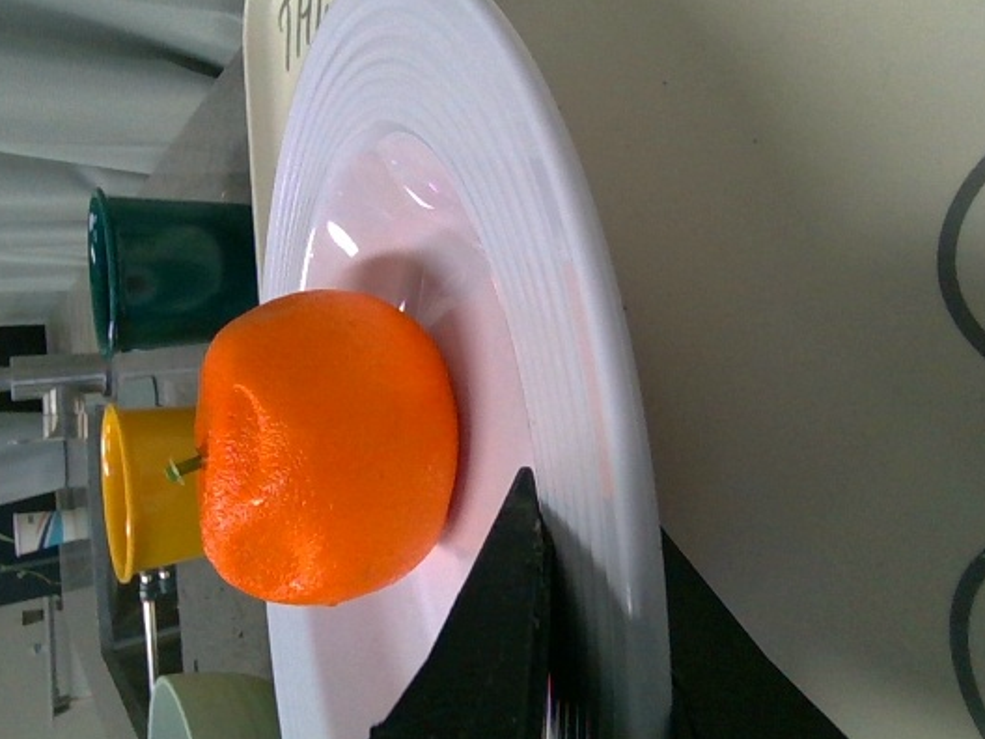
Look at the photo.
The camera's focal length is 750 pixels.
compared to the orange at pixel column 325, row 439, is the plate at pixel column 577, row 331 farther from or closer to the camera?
Closer.
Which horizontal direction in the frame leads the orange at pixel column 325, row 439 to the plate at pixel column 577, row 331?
Right.
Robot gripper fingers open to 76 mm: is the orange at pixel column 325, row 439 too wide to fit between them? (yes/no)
No.
